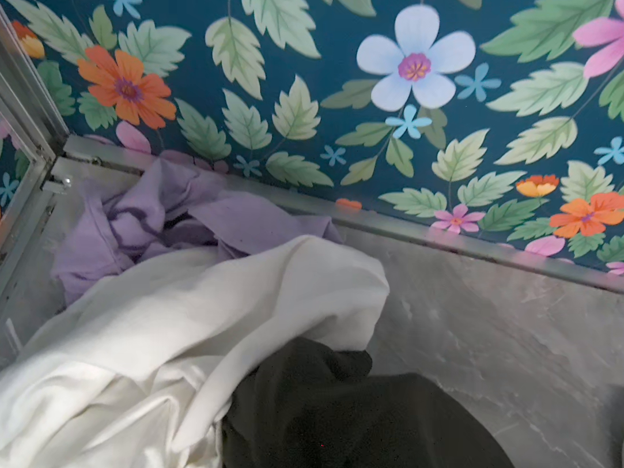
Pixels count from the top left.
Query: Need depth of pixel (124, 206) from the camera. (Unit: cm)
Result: 37.3 centimeters.
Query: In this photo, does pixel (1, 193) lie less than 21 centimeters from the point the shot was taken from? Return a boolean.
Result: False
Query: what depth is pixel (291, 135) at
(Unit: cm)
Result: 38.3 centimeters.
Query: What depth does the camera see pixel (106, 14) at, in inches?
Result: 12.2 inches.
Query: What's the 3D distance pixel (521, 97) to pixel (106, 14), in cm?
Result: 32.6 centimeters.
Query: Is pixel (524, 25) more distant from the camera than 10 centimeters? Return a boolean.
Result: True
